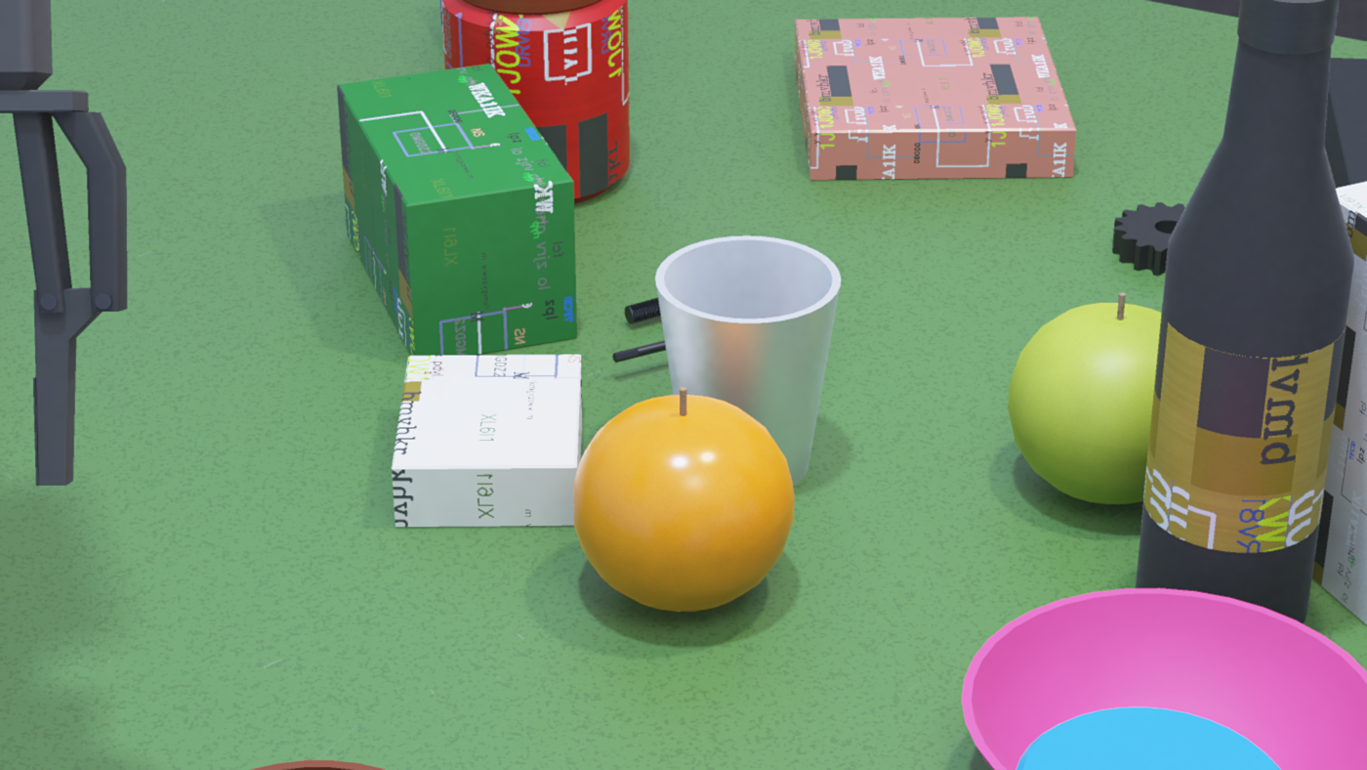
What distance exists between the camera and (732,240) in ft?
3.44

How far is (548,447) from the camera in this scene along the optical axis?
40.29 inches

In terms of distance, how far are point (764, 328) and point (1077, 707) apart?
0.18m

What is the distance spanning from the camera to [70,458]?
0.79 m

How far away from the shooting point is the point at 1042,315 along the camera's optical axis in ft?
3.82

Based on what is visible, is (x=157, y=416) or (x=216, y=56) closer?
(x=157, y=416)

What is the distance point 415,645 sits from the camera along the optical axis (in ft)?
3.15

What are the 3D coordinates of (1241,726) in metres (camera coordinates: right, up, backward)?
(0.182, -0.111, -0.911)

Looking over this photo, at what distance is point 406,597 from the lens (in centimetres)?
98.6

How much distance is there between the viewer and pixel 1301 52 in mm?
863

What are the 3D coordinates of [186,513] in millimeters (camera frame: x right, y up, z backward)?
(-184, -47, -1034)

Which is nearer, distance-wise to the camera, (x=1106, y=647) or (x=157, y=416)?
(x=1106, y=647)

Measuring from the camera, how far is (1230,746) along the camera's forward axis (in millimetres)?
702

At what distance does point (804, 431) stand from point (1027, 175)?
287 millimetres

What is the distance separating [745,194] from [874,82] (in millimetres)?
95

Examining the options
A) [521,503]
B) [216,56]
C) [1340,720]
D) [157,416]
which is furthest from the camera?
[216,56]

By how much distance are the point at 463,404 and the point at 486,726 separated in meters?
0.17
